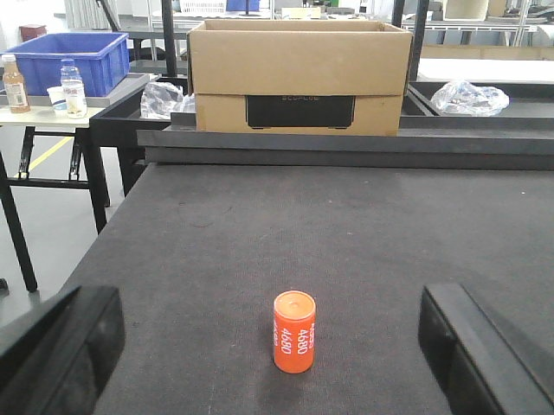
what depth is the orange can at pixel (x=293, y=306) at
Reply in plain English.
The orange can at pixel (x=293, y=306) sits 0.46 metres from the camera.

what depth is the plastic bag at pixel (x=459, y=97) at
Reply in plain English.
The plastic bag at pixel (x=459, y=97) sits 1.65 metres from the camera.

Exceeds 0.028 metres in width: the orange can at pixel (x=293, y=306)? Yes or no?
yes

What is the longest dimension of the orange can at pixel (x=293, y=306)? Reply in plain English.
In real life, the orange can at pixel (x=293, y=306) is about 0.09 metres long.

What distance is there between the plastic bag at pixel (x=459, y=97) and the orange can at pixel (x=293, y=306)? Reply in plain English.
In the real scene, the plastic bag at pixel (x=459, y=97) and the orange can at pixel (x=293, y=306) are separated by 1.47 metres, point to point.

